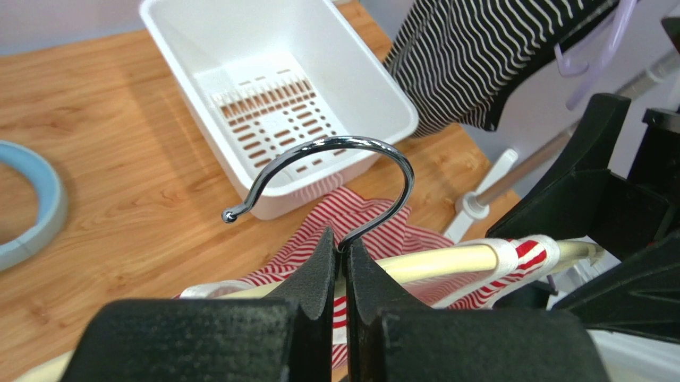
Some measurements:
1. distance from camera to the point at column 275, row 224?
55.3 centimeters.
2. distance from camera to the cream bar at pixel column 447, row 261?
15.7 centimeters.
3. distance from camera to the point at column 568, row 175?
21.1 centimeters.
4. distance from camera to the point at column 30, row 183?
48.0 centimeters.
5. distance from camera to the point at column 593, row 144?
20.7 centimeters.
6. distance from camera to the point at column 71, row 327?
42.6 centimeters.
